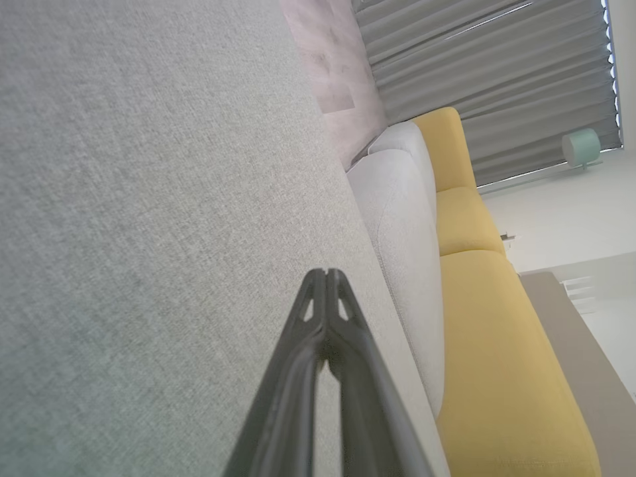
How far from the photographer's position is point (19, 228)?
0.100m

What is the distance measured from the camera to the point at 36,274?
0.100 metres

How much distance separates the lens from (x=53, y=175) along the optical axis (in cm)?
10.9

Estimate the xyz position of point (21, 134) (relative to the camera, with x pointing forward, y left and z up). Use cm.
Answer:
(10.5, 9.7, 3.4)

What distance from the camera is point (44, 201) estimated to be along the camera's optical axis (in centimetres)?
10.6

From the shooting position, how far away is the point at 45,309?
10.0cm

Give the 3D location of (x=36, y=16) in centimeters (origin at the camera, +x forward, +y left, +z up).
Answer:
(11.7, 10.4, 8.2)

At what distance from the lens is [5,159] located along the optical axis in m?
0.100

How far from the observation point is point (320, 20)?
2.013 meters

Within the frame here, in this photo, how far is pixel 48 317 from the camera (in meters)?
0.100

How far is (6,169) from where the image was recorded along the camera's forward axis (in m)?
0.100

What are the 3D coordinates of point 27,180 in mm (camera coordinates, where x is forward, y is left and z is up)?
(104, 94, 19)
